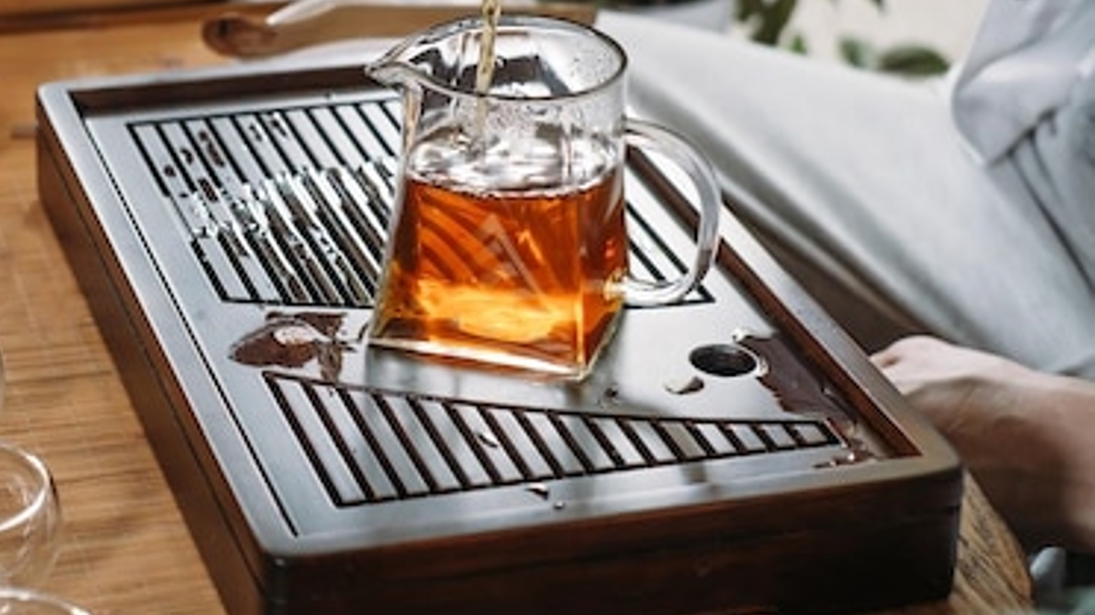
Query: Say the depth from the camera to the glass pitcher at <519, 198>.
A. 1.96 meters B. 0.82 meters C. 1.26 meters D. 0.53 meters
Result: C. 1.26 meters
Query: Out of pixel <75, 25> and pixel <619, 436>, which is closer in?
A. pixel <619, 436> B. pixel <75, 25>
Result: A. pixel <619, 436>
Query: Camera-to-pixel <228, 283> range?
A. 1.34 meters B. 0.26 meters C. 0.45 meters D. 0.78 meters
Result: A. 1.34 meters
